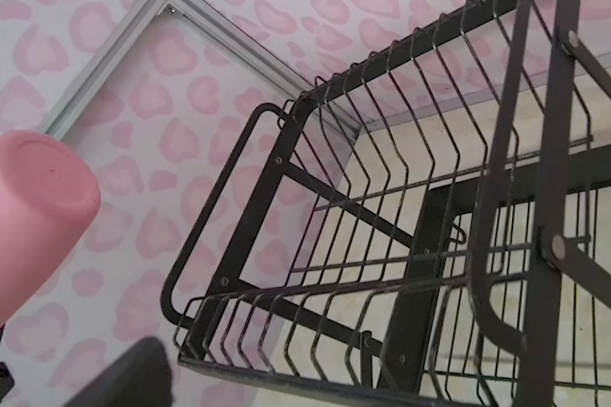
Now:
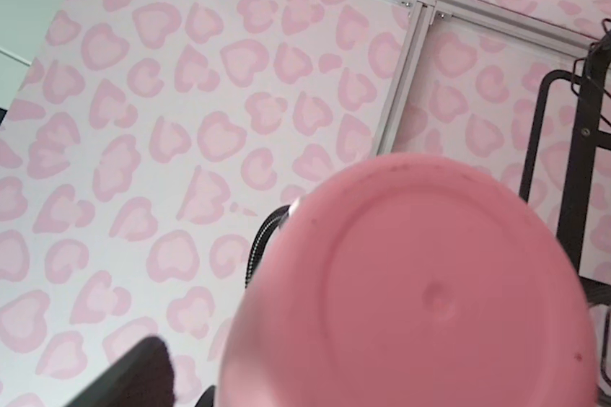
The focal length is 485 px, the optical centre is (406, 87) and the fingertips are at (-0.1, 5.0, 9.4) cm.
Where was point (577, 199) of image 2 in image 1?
[253, 220]
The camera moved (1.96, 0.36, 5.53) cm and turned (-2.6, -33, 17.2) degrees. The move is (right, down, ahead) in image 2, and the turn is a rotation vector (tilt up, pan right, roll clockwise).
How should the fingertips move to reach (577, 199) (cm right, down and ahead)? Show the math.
Same point in image 1: (253, 220)
Lens distortion: small, but non-square pixels can throw off triangulation
Depth: about 32.0 cm
Right of the camera: about 11.3 cm
Down from the camera: about 6.9 cm
Offset = (right, down, depth) - fingertips = (11.3, 6.9, 32.0) - (-0.1, 5.0, 9.4) = (11.4, 1.9, 22.6) cm
Is that point where the fingertips would close? no
